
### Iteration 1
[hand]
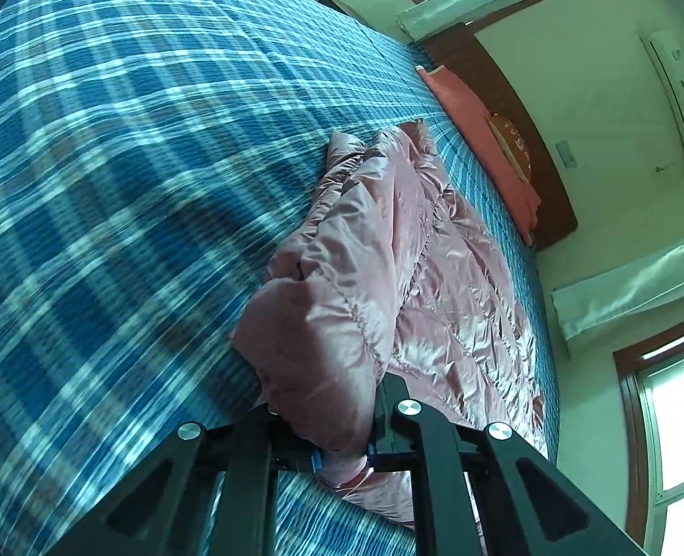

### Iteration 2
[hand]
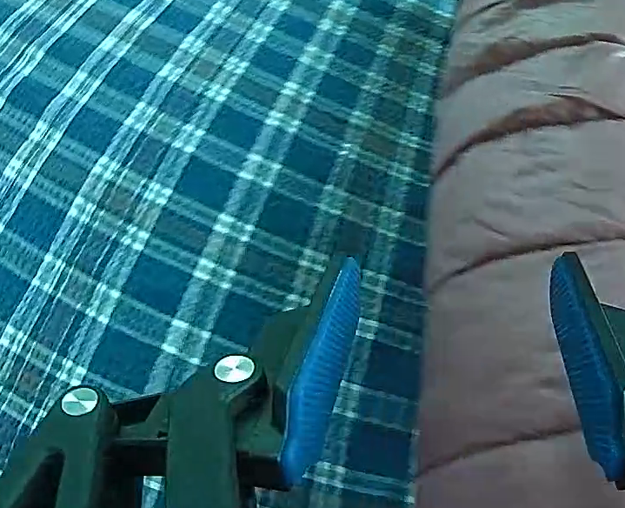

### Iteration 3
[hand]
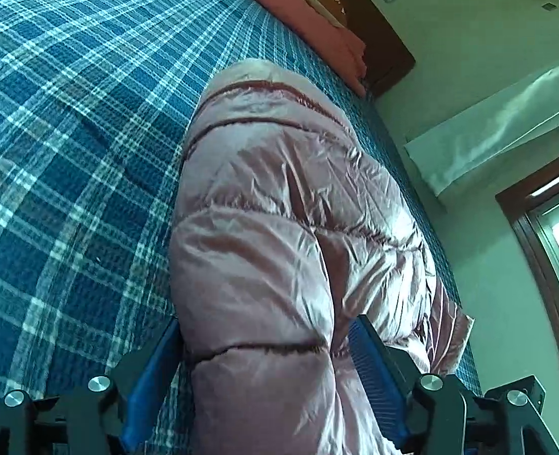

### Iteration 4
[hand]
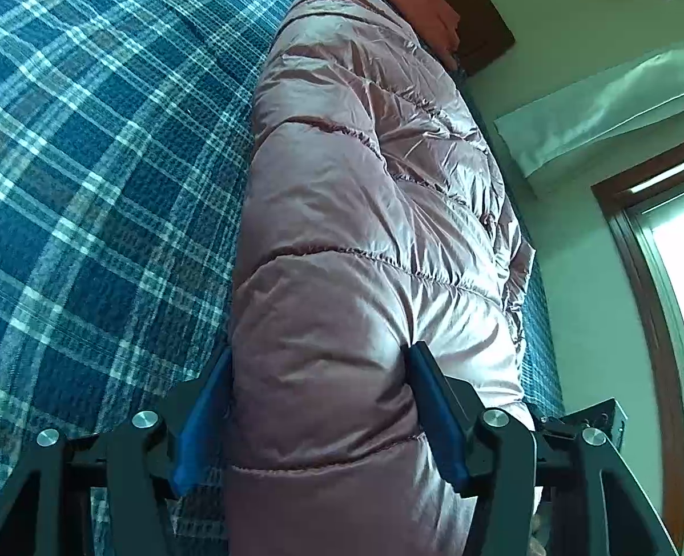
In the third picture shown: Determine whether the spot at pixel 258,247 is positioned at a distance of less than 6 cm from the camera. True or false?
false
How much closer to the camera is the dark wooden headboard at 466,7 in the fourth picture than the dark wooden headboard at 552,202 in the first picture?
24.2 cm
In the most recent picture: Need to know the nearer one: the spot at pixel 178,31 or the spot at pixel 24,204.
the spot at pixel 24,204
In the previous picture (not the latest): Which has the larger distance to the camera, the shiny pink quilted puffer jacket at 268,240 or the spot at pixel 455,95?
the spot at pixel 455,95
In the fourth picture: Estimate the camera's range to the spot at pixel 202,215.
15.1 cm
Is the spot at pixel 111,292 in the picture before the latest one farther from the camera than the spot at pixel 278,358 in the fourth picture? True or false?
true
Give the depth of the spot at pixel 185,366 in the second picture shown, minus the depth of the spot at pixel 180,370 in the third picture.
7.5 cm
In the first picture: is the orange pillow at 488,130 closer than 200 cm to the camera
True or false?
true
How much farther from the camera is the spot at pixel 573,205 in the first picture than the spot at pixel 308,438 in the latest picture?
139.8 cm
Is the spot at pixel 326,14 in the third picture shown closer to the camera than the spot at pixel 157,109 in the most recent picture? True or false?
false
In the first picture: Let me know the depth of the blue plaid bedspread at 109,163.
9.8 cm
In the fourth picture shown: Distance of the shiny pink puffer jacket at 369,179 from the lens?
12.8 cm
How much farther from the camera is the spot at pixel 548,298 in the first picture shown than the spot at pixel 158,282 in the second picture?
103.8 cm
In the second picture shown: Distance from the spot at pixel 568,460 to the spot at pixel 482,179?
11.6 cm
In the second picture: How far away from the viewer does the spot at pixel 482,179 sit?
19.9 cm
